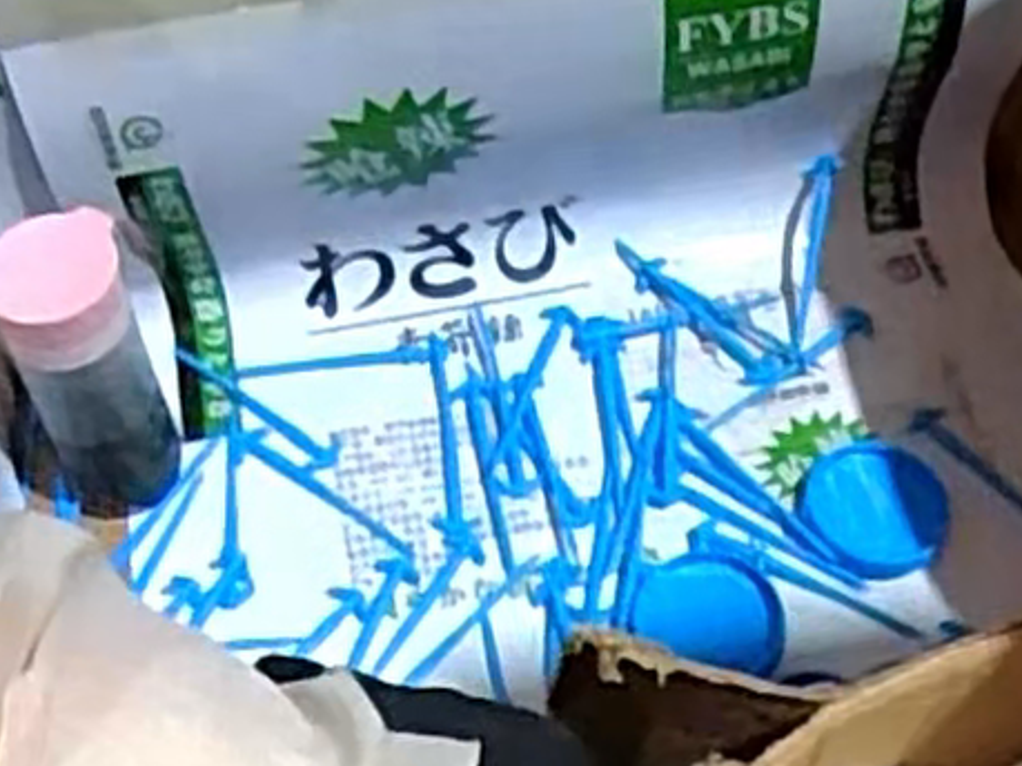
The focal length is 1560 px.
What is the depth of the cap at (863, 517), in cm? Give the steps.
Edge pixels: (795, 507), (950, 507)
Physical size ~ 8.7 cm
Apparent size = 950 - 795 = 155 px
Distance from the camera = focal length * physical size / apparent size = 1560 * 8.7 / 155 = 87.6 cm
